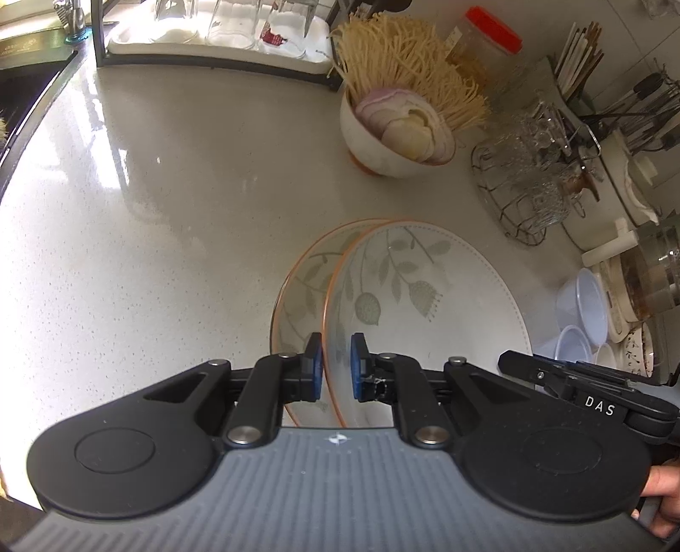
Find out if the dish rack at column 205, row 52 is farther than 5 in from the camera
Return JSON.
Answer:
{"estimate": true}
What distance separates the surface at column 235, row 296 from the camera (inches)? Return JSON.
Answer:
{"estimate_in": 8.5}
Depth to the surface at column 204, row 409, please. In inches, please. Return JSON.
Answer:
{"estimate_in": 2.7}
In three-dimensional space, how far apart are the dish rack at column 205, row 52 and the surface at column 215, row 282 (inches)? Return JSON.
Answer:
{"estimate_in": 10.0}
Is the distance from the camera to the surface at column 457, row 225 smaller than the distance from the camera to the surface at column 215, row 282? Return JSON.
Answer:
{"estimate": false}
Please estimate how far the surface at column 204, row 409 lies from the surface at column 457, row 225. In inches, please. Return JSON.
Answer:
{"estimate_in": 12.8}
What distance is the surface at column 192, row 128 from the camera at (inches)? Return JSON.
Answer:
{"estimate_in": 9.6}
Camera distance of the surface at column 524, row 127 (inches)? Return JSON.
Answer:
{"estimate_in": 11.9}
